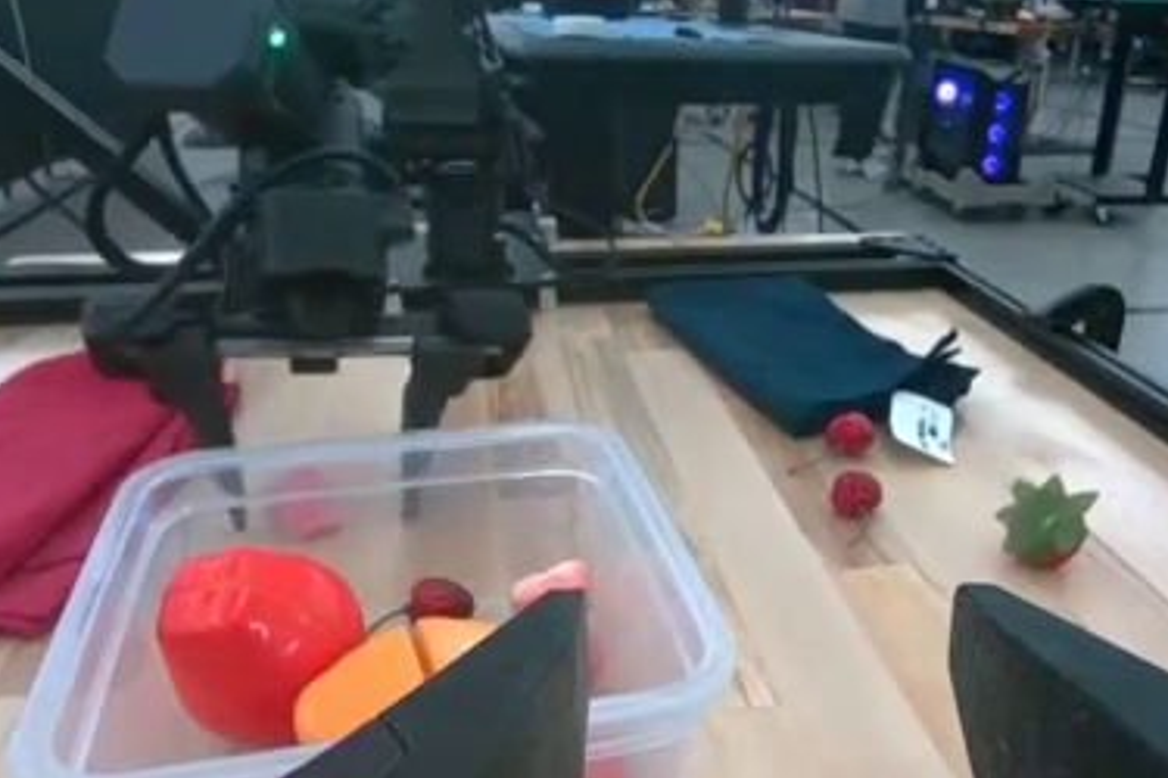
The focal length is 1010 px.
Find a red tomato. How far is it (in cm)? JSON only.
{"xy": [260, 611], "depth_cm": 29.6}
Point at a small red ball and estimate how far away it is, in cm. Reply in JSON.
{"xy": [854, 490], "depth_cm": 46.1}
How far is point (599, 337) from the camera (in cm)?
67.4
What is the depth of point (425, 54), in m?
0.450
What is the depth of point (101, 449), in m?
0.477
